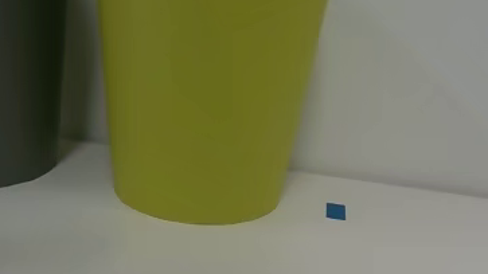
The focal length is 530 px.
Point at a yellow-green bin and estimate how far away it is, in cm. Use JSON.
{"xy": [209, 55], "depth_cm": 37.9}
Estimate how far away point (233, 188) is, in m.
0.44
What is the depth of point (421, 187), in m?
0.62
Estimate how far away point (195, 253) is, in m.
0.40
